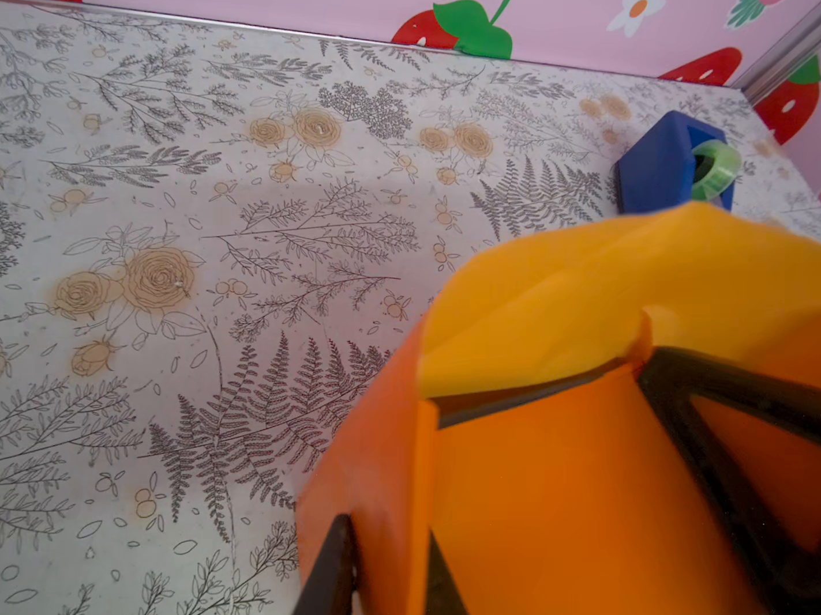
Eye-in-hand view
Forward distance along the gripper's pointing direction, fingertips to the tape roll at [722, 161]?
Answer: 26.7 cm
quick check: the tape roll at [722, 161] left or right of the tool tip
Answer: right
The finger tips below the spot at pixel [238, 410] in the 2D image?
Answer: yes
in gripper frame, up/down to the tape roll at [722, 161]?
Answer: up 4.9 cm
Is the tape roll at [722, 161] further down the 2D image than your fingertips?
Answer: no
